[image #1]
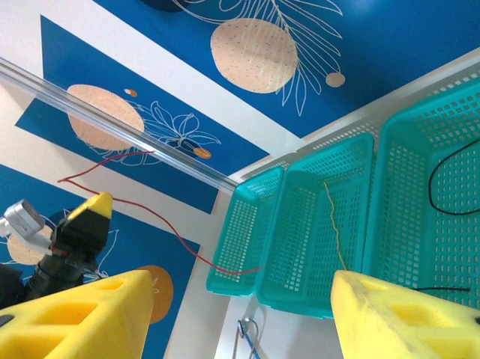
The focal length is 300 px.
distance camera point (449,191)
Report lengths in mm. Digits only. 490
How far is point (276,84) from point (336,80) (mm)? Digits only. 116
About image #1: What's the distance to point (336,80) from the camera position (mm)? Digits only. 546
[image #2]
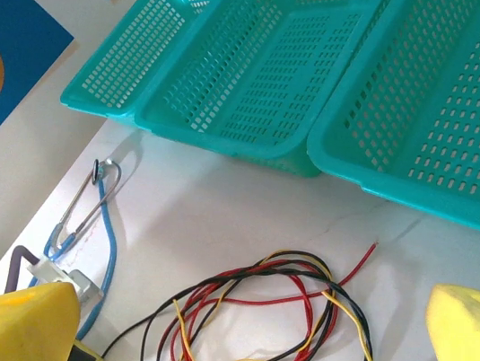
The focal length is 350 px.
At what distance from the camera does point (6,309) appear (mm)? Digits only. 77
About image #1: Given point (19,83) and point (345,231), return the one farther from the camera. point (19,83)
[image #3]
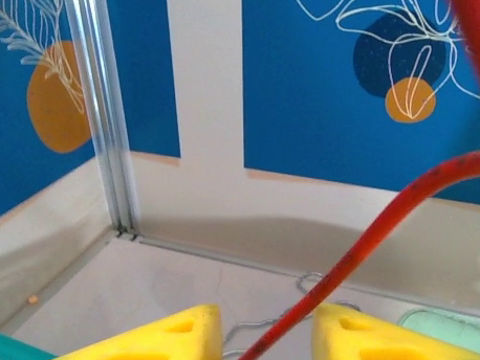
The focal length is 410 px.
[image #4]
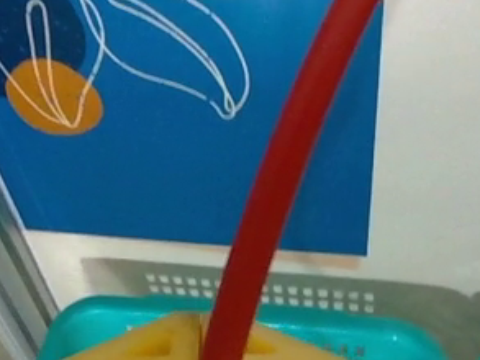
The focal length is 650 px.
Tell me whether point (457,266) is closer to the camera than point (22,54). No
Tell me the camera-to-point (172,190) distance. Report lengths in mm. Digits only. 428
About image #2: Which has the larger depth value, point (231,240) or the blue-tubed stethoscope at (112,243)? blue-tubed stethoscope at (112,243)
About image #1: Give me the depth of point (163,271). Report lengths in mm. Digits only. 886
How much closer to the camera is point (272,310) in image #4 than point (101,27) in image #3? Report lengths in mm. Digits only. 161
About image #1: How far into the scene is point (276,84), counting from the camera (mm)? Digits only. 594
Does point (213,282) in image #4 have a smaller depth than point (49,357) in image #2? No
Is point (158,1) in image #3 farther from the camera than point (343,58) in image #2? Yes
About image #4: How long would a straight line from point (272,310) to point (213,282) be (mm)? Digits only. 63
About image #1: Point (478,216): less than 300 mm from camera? No
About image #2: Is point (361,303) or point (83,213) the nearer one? point (361,303)
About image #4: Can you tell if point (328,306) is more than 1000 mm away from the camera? No
